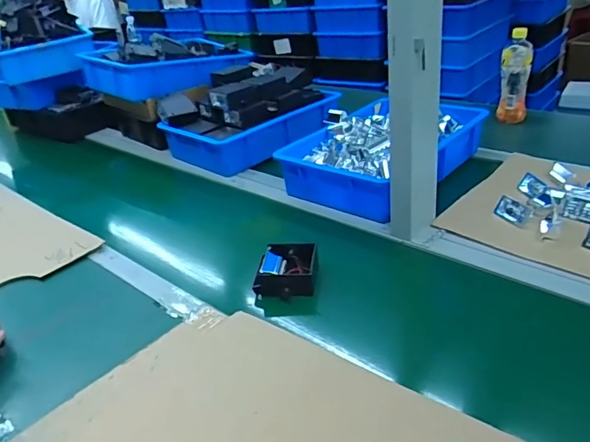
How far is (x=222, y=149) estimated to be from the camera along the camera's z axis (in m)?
1.09

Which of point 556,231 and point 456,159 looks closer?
point 556,231

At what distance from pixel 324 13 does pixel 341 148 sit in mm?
815

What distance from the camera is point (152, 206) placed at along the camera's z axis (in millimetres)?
1527

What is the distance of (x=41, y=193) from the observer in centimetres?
165.3

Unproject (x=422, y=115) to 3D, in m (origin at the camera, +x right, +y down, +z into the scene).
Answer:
(0.186, -0.155, 0.728)

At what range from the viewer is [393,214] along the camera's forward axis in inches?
32.54

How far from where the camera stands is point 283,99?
1205 mm

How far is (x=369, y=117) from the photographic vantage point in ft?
3.82

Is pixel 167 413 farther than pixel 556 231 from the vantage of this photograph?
No

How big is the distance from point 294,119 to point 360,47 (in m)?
0.59

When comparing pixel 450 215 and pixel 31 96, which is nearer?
pixel 450 215

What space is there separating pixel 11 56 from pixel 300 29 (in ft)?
2.94

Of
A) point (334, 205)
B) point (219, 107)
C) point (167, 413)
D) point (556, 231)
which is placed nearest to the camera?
point (167, 413)

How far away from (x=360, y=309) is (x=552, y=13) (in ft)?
4.18

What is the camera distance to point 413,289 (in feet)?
3.38

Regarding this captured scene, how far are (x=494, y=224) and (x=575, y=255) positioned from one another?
0.13m

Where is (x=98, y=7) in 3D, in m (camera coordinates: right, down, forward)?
(-1.000, -1.087, 2.526)

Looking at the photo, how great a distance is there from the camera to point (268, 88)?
1177 mm

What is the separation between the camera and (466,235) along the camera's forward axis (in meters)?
0.83

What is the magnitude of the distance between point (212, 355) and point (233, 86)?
73.8 cm

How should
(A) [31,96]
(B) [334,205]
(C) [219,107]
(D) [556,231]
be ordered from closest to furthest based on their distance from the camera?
(D) [556,231], (B) [334,205], (C) [219,107], (A) [31,96]

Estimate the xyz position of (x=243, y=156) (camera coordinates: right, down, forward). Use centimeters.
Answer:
(-11.6, -14.8, 112.6)
